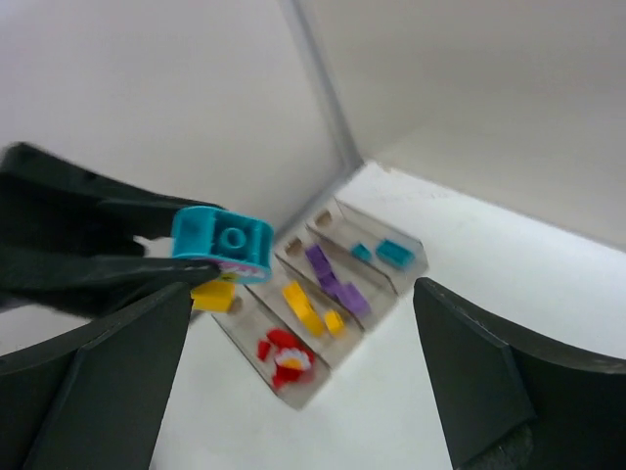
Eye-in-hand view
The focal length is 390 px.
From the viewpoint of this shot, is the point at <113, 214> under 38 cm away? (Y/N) Y
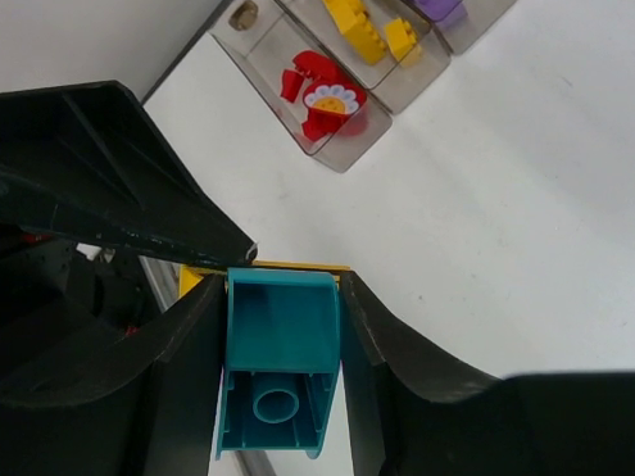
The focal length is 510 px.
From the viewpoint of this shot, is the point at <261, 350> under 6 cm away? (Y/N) N
